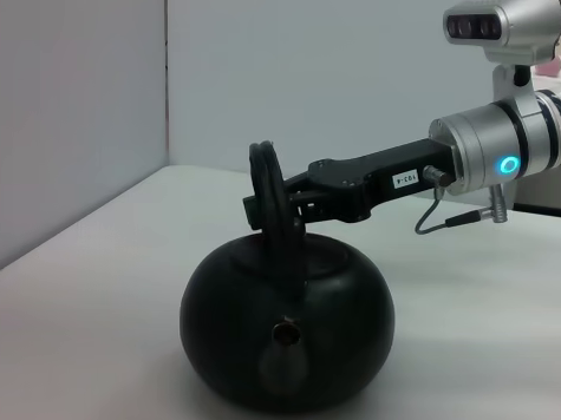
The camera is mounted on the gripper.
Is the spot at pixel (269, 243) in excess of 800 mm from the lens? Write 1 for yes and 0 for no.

0

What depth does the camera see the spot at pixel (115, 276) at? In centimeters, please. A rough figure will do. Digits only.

60

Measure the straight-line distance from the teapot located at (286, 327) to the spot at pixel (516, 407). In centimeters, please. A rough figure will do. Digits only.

17

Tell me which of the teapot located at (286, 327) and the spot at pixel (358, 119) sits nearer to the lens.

teapot located at (286, 327)

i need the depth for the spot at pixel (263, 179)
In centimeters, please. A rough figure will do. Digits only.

41

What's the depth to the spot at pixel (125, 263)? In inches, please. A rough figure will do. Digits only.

24

